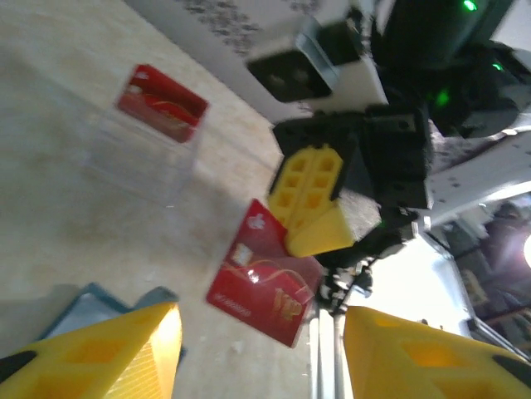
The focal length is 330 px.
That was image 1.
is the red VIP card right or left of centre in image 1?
Left

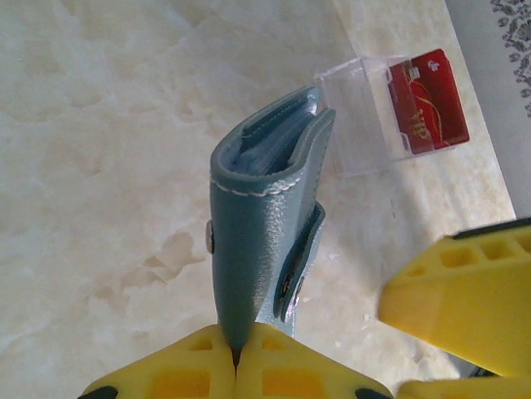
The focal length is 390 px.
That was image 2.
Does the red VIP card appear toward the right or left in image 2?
Right

